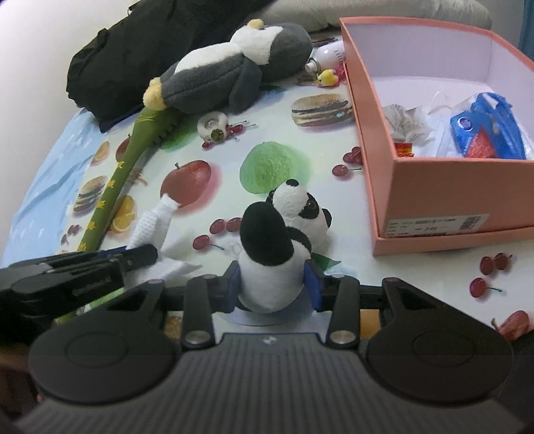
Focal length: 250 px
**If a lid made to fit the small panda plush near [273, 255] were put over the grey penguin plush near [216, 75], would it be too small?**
Yes.

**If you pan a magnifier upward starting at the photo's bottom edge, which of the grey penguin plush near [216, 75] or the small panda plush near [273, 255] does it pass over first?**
The small panda plush.

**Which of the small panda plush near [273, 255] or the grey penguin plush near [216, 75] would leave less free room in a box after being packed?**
The grey penguin plush.

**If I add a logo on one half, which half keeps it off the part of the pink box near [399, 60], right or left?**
Left.

